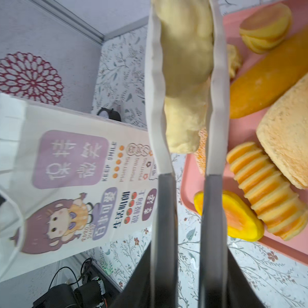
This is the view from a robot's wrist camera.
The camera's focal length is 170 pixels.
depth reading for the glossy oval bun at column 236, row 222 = 25.2 cm.
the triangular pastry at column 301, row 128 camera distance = 19.4 cm.
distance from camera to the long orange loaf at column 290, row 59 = 20.4 cm.
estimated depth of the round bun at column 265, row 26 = 22.4 cm.
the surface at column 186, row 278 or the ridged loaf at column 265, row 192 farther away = The surface at column 186, row 278.
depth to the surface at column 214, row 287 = 5.9 cm.
